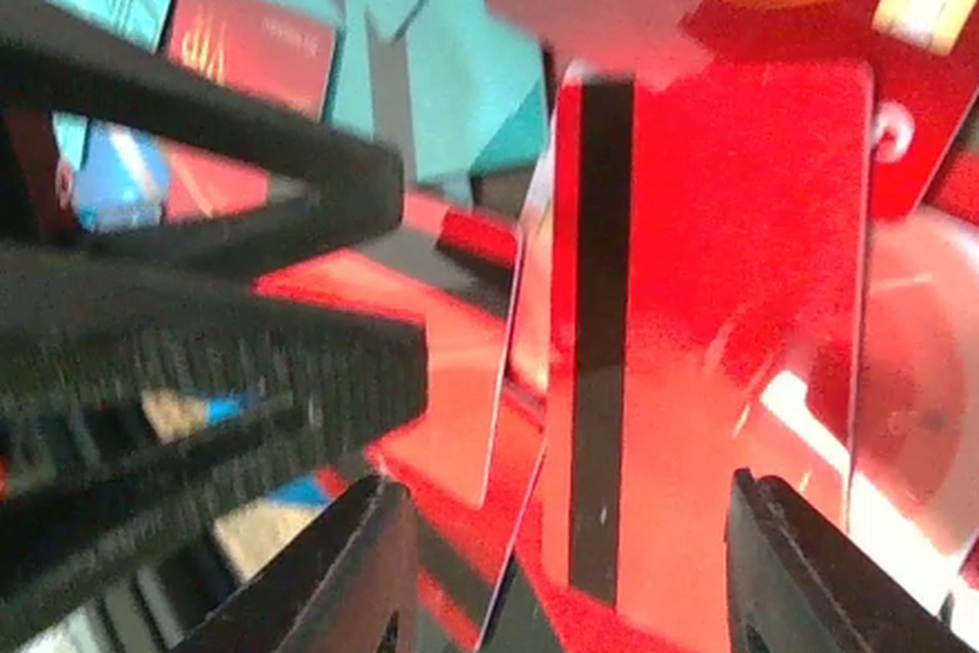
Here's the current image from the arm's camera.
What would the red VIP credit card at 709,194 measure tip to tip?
8.7 cm
